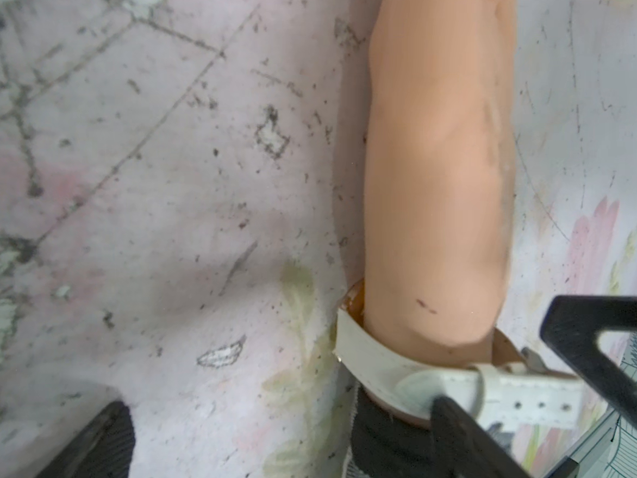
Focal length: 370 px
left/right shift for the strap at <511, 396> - right: 6.0 centimetres
